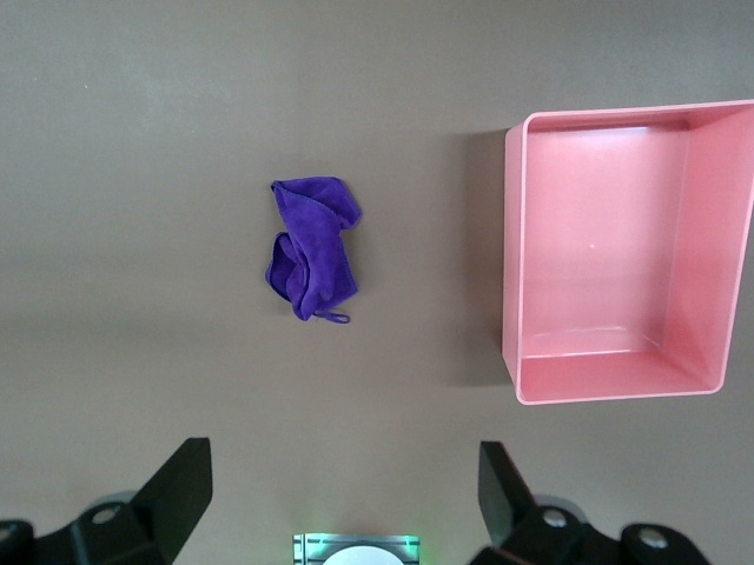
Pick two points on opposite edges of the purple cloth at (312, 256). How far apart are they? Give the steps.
Physical size ≈ 17.0 cm
Endpoints: (308, 318), (318, 176)
Size in the image = √((318 − 308)² + (318 − 176)²) = 142 px
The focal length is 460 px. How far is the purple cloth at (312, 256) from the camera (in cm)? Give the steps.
Depth = focal length × physical size / size in the image = 460 × 17.0 / 142 = 55.1 cm
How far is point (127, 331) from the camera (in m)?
0.607
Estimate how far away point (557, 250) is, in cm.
58.0
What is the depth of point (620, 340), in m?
0.612
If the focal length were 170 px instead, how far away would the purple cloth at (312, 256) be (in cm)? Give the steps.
Depth = focal length × physical size / size in the image = 170 × 17.0 / 142 = 20.4 cm
